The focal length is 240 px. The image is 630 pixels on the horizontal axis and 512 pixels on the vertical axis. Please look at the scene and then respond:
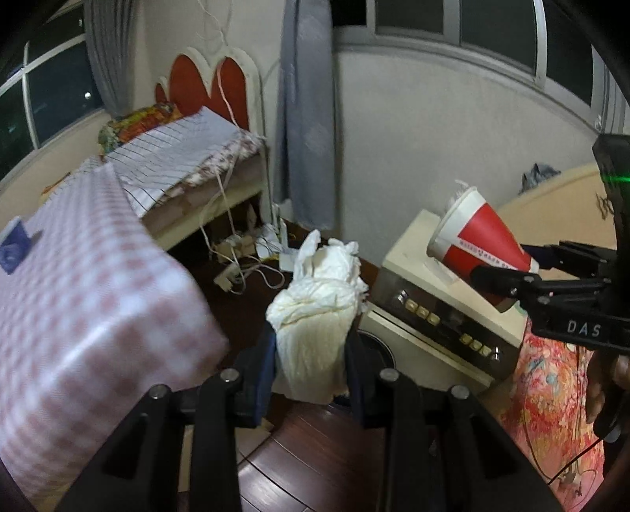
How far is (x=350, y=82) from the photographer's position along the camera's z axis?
60.5 centimetres

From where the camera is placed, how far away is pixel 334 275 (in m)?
0.127

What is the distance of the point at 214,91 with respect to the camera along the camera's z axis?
3.010 ft

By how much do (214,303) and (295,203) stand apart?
21.90 inches

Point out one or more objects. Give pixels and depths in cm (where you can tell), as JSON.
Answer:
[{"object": "counter", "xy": [79, 307]}, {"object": "crumpled white tissue wad", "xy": [315, 315], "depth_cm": 11.0}, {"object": "cream appliance", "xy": [433, 315], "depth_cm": 51.7}]

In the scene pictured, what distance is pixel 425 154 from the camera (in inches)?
24.19

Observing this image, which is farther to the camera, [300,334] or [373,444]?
[373,444]

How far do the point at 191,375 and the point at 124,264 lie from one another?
0.317ft

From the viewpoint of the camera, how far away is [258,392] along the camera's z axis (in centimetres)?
7.1

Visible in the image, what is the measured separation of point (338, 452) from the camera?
1.974 feet

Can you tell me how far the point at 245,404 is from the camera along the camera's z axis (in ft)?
0.214

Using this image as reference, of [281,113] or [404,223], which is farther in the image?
[404,223]

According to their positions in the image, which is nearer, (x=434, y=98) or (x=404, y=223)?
(x=434, y=98)

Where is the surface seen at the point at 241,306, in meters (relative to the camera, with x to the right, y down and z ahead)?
(-0.286, 0.165, 0.999)

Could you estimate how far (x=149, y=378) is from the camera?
128 millimetres

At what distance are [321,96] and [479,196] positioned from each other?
0.615 m

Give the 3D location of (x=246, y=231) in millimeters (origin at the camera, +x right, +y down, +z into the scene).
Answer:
(-316, -190, 1210)

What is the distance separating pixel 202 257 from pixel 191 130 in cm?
74.6
